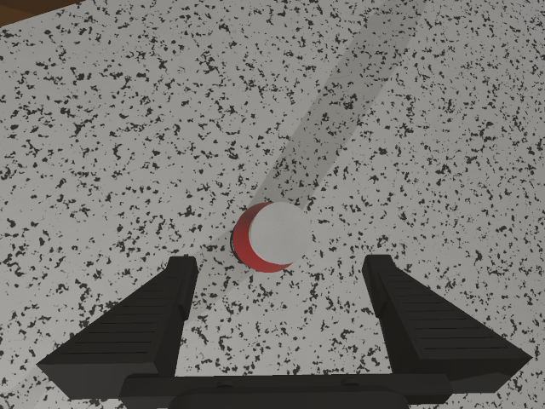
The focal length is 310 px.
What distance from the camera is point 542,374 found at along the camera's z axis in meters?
0.31

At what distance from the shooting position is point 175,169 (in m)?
0.28

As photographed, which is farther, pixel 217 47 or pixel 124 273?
pixel 217 47

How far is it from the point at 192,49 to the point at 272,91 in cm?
8.6

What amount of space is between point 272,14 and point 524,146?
31.3cm

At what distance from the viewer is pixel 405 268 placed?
0.987 ft

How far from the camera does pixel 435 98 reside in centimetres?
33.6

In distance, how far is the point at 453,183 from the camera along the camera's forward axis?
324 millimetres

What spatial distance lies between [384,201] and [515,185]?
15.7cm

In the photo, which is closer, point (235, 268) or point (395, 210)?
point (235, 268)

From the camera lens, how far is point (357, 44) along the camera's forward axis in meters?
0.33

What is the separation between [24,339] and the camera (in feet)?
0.79

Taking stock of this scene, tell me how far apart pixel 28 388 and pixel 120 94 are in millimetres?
251

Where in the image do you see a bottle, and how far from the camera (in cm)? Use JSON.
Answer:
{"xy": [271, 236], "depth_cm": 14.7}

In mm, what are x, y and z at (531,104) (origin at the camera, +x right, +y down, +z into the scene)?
(300, -116, 356)

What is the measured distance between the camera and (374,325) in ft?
0.94

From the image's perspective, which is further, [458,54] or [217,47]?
[458,54]

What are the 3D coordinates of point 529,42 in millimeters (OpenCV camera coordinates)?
(308, -195, 370)
